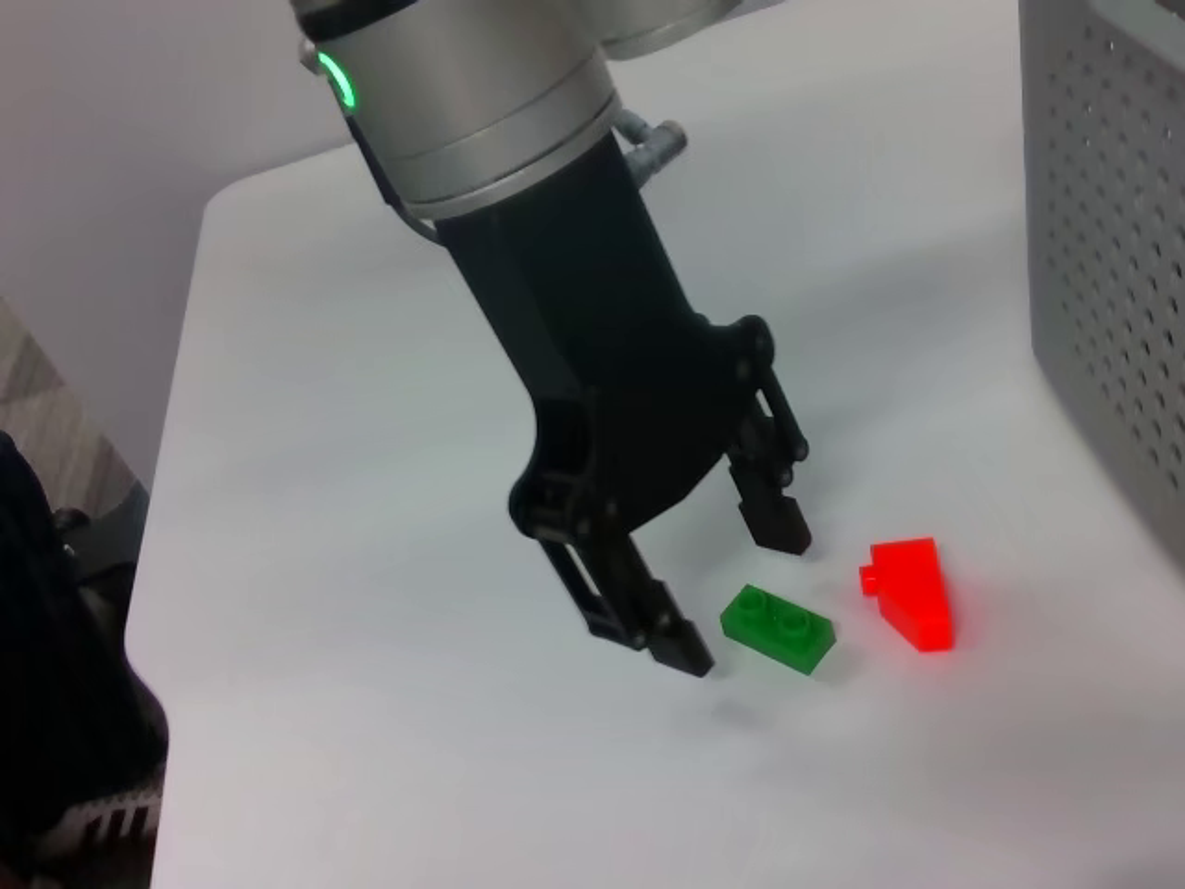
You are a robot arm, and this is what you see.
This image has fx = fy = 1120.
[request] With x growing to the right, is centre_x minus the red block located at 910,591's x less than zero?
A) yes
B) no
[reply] A)
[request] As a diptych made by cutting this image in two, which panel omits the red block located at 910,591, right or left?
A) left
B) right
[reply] A)
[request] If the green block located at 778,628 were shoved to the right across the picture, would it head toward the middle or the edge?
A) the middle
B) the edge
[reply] B)
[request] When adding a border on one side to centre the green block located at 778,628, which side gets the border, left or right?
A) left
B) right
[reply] B)
